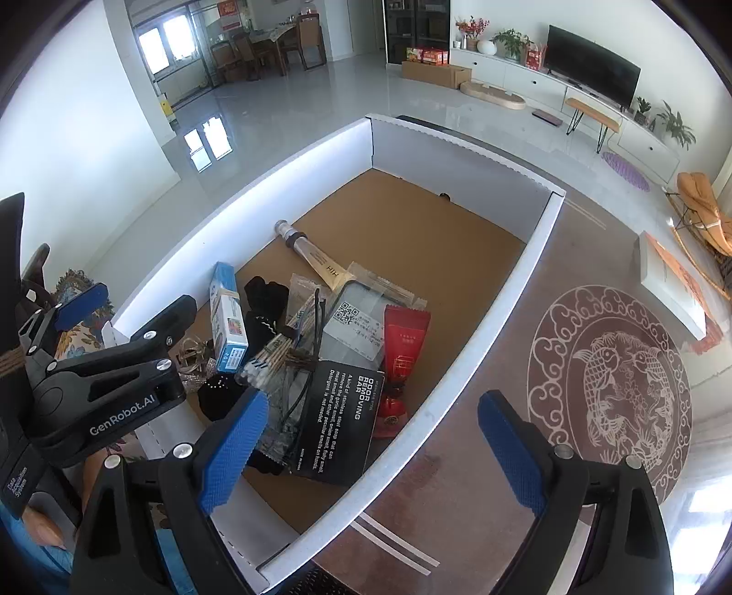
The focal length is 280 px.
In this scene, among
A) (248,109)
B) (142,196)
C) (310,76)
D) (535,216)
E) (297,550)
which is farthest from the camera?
(310,76)

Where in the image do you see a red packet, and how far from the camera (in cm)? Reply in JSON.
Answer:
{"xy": [403, 348], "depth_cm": 23.8}

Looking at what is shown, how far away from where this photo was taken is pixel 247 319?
0.923ft

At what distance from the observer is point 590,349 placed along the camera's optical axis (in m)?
0.263

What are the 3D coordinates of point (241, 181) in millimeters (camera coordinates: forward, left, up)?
(1403, 756, 777)

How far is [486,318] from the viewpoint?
0.186m

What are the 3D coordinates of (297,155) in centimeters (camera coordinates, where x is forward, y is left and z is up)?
(31.2, 9.3, 20.3)

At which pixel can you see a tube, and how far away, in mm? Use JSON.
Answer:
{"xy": [311, 256], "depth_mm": 330}

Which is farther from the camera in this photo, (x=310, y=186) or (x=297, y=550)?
(x=310, y=186)

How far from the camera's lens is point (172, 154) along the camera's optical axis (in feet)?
6.015

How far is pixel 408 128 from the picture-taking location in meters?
0.331

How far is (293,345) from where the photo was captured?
0.878 ft

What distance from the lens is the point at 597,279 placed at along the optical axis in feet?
1.007

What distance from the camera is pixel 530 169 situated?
0.428 meters

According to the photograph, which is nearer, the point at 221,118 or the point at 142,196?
the point at 142,196

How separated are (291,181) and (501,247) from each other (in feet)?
0.945

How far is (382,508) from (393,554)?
0.052 metres

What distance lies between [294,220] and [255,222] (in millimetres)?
68

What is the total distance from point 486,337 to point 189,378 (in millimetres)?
298
